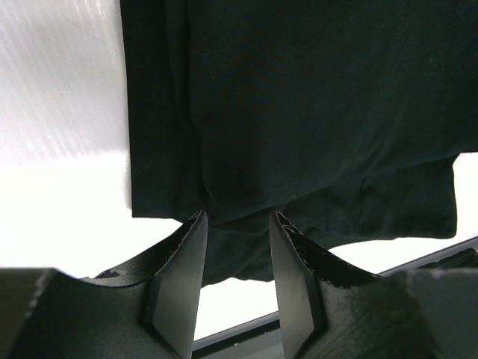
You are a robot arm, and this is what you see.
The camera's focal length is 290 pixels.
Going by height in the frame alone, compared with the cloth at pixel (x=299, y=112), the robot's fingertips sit lower.
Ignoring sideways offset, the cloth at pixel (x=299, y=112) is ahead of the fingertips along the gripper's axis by 1.4 inches.
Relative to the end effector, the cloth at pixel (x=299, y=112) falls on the right.
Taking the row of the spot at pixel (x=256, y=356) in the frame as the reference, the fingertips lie above it.
